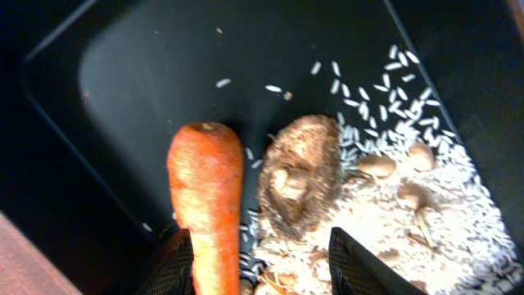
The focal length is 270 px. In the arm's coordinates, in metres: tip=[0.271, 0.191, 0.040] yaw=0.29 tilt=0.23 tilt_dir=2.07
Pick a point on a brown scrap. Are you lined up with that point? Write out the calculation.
Brown scrap: at (299, 175)
Spot straight below the gripper: (263, 209)
Error right in the image ~ 0.015 m
Error up in the image ~ 0.019 m
Image right, in the arm's axes = (cos(yaw), sin(yaw)) = (cos(0.29), sin(0.29)) = (0.958, 0.286)
Image up, in the arm's axes = (-sin(yaw), cos(yaw)) = (-0.286, 0.958)
Move = error right * image right + error up * image up = 0.015 * (0.958, 0.286) + 0.019 * (-0.286, 0.958) = (0.009, 0.022) m
Target = tip + move = (0.271, 0.191) + (0.009, 0.022) = (0.280, 0.213) m
Length of the move = sqrt(0.009**2 + 0.022**2) = 0.024 m
Lined up (within 0.02 m)? 0.024 >= 0.02, so no
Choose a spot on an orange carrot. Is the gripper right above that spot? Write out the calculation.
Orange carrot: at (206, 197)
Spot straight below the gripper: (263, 209)
Error right in the image ~ -0.023 m
Error up in the image ~ 0.011 m
Image right, in the arm's axes = (cos(yaw), sin(yaw)) = (cos(0.29), sin(0.29)) = (0.958, 0.286)
Image up, in the arm's axes = (-sin(yaw), cos(yaw)) = (-0.286, 0.958)
Move = error right * image right + error up * image up = -0.023 * (0.958, 0.286) + 0.011 * (-0.286, 0.958) = (-0.025, 0.004) m
Target = tip + move = (0.271, 0.191) + (-0.025, 0.004) = (0.246, 0.195) m
Length of the move = sqrt((-0.025)**2 + 0.004**2) = 0.025 m
Lined up (within 0.02 m)? 0.025 >= 0.02, so no
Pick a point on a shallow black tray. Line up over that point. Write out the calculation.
Shallow black tray: at (124, 98)
Spot straight below the gripper: (263, 209)
Error right in the image ~ -0.071 m
Error up in the image ~ 0.047 m
Image right, in the arm's axes = (cos(yaw), sin(yaw)) = (cos(0.29), sin(0.29)) = (0.958, 0.286)
Image up, in the arm's axes = (-sin(yaw), cos(yaw)) = (-0.286, 0.958)
Move = error right * image right + error up * image up = -0.071 * (0.958, 0.286) + 0.047 * (-0.286, 0.958) = (-0.081, 0.025) m
Target = tip + move = (0.271, 0.191) + (-0.081, 0.025) = (0.190, 0.216) m
Length of the move = sqrt((-0.081)**2 + 0.025**2) = 0.085 m
Lined up before the move (within 0.02 m)? 0.085 >= 0.02, so no
